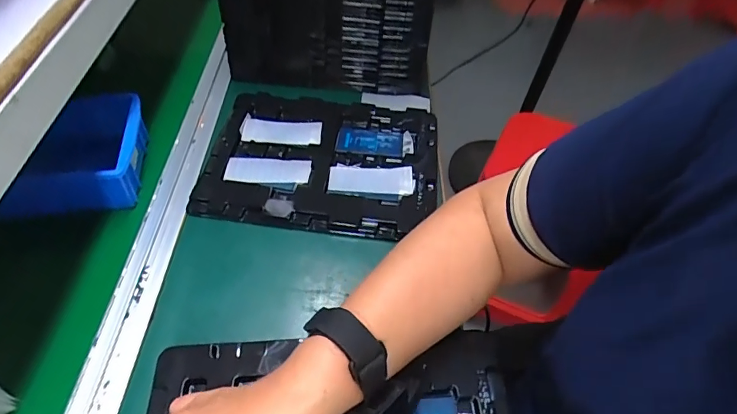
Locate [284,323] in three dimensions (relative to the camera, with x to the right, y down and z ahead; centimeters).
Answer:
(-8.2, 11.3, 44.9)

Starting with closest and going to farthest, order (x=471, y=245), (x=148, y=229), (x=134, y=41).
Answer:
(x=471, y=245), (x=148, y=229), (x=134, y=41)

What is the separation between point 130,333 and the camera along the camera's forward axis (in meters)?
0.430

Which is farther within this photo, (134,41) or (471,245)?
(134,41)

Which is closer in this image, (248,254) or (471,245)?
(471,245)

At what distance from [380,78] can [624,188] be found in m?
0.457

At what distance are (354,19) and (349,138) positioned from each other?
152mm

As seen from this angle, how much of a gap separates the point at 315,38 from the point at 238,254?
0.310 m

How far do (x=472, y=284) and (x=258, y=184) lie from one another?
299 mm

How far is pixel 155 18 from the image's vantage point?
893 mm

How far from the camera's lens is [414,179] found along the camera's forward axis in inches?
22.22

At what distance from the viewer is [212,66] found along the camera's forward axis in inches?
26.19

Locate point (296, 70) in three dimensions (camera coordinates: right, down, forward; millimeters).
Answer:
(-104, -197, 670)

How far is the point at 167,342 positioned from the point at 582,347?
1.141ft

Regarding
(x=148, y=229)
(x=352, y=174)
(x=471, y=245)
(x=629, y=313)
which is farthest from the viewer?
(x=352, y=174)

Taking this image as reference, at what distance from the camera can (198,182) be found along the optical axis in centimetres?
53.8

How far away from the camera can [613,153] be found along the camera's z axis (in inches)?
11.26

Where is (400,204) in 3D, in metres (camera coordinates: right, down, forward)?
(0.038, -0.002, 0.545)

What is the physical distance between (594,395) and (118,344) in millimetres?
393

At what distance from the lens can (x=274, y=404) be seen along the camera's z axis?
0.262 meters

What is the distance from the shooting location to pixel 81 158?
0.574m

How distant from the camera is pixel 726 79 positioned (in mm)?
221

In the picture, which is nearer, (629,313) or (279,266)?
(629,313)
